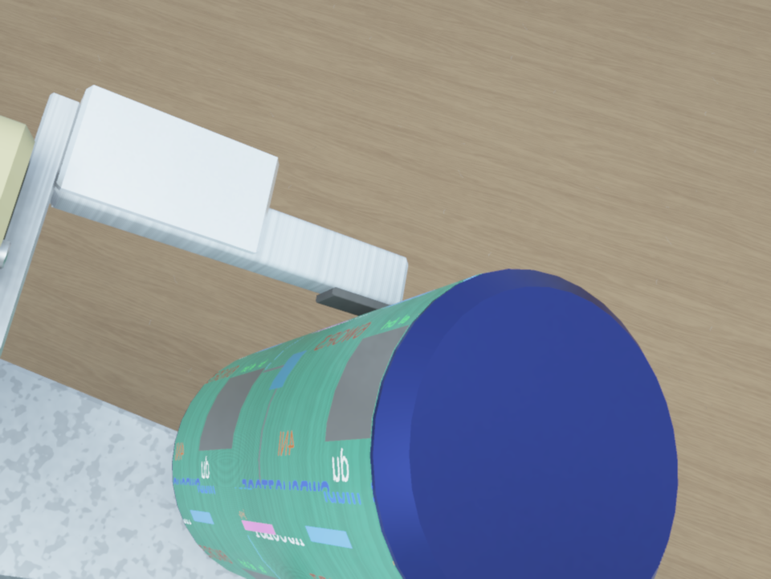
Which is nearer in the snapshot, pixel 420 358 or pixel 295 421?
pixel 420 358

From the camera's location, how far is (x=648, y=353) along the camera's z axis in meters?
1.137

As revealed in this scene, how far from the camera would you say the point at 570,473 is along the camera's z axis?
0.449ft

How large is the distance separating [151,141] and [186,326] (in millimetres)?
1033

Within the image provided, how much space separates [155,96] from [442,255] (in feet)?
1.846

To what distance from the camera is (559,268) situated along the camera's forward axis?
1.200 m

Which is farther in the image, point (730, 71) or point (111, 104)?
point (730, 71)

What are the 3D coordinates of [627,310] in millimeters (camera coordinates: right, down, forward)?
(348, 31, 1167)

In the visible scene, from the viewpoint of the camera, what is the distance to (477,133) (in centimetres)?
131.4

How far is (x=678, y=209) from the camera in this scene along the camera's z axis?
1241 mm

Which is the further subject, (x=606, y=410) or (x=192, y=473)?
(x=192, y=473)

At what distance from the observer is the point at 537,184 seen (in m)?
1.267

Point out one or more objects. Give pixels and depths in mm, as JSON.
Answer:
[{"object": "can", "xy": [438, 444], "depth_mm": 125}]

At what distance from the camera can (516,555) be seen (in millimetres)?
128

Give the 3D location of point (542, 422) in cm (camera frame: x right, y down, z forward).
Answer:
(2.6, 2.2, 13.6)

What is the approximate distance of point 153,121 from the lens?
170 mm

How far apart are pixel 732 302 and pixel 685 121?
0.327 m

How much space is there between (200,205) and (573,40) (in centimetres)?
134.3
